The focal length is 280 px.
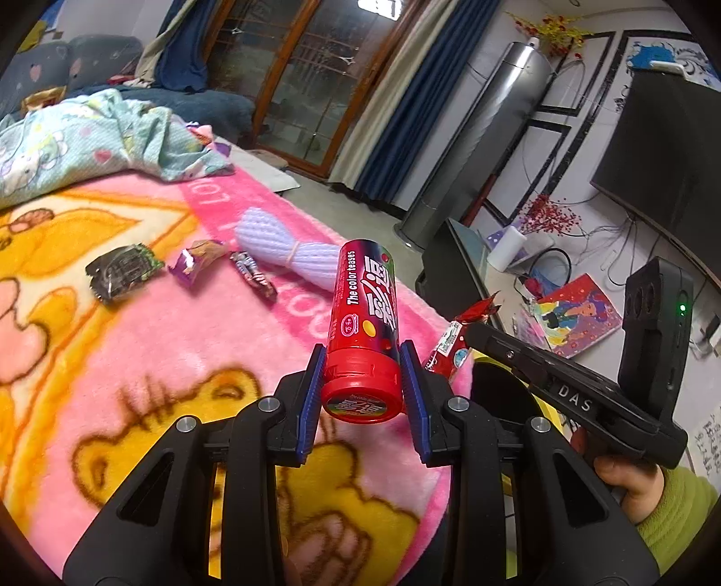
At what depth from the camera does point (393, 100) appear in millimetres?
1611

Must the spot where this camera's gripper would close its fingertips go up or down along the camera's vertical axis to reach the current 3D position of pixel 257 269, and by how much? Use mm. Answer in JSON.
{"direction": "up", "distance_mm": 51}

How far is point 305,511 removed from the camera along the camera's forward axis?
125 millimetres

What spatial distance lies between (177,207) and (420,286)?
4.280ft

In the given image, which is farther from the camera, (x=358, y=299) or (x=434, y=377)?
(x=358, y=299)

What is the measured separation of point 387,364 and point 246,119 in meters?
2.307

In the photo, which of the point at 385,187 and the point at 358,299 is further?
the point at 385,187

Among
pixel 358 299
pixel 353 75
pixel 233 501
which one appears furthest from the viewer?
pixel 353 75

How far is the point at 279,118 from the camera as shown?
2.043 m

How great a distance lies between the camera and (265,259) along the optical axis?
26.4 centimetres

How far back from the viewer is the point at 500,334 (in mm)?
165

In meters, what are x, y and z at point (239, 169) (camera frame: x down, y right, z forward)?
(-0.212, -0.218, 0.435)

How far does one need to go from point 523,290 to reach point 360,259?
3.625 ft

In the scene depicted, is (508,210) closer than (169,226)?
No

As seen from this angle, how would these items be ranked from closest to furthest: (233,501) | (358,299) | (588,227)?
(233,501), (358,299), (588,227)

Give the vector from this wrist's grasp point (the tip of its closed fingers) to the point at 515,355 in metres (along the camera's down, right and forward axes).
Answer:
(0.007, 0.095, 0.017)

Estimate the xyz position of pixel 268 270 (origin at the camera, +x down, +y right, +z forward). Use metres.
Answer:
(-0.018, -0.096, 0.279)

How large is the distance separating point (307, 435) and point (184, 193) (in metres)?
0.370

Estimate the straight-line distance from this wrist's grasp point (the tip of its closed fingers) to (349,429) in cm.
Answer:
8.9

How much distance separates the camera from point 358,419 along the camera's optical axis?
4.17 inches

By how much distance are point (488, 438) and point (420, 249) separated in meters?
1.941

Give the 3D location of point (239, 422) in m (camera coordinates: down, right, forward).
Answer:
(0.038, -0.034, 0.067)

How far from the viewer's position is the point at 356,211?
2.007 m

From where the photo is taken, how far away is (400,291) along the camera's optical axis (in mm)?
358

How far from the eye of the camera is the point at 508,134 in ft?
4.878

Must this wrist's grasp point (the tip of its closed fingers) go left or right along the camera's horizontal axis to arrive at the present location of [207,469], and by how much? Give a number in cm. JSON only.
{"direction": "left", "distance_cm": 4.3}

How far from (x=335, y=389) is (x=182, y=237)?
25.7 cm
